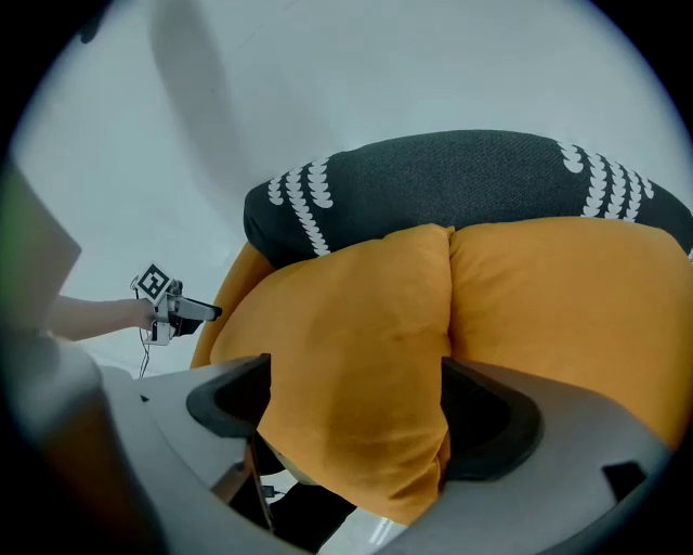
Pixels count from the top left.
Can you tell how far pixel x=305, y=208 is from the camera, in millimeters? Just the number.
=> 348
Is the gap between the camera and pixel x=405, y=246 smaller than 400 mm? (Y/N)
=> Y.
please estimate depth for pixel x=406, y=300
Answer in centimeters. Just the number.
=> 15.9
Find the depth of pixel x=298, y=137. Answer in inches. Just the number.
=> 10.4
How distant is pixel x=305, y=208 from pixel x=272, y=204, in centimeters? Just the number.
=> 10.5
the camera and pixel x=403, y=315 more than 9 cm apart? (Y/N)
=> Y.
